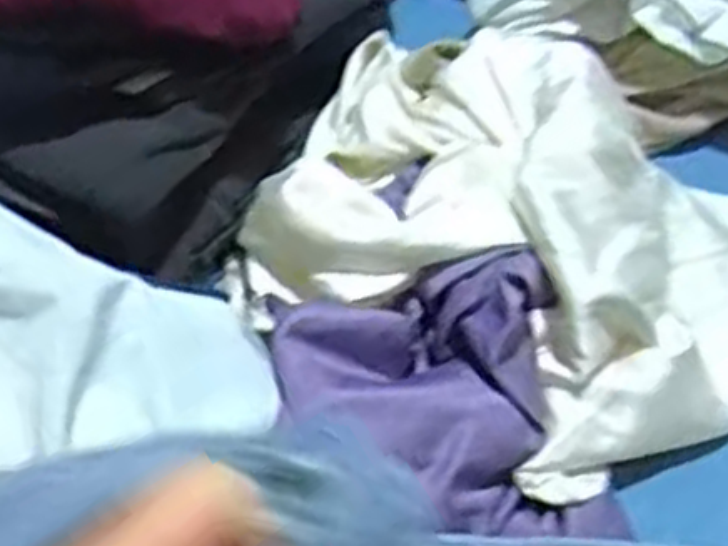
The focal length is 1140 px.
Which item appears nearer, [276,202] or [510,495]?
[510,495]

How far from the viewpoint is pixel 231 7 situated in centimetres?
60.6

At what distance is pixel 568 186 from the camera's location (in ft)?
1.937

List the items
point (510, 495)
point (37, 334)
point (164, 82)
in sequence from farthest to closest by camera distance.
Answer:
point (164, 82)
point (510, 495)
point (37, 334)

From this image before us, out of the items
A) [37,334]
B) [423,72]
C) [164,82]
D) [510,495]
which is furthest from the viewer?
[423,72]

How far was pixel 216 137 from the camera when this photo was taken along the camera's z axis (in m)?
0.647

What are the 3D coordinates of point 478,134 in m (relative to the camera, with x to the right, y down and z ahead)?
(0.069, -0.083, 0.683)

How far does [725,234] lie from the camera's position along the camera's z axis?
679 millimetres

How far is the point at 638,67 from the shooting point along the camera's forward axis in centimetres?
74.5

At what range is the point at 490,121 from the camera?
0.672 m

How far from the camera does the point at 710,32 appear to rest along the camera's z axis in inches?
28.72

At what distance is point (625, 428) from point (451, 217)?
143 millimetres

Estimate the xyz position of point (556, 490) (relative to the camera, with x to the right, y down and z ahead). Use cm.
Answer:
(9.8, 11.1, 57.7)

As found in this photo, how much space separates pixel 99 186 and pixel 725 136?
425 mm

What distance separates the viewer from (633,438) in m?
0.591

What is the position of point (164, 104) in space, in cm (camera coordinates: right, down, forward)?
(-11.3, -9.6, 64.8)

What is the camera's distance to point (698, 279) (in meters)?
0.665

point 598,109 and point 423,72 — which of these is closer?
point 598,109

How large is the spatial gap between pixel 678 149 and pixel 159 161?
354 millimetres

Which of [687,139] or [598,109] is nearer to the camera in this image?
[598,109]

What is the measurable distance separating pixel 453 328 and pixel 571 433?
0.082 m

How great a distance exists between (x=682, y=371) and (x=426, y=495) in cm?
15.9

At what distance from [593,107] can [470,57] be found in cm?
10.3
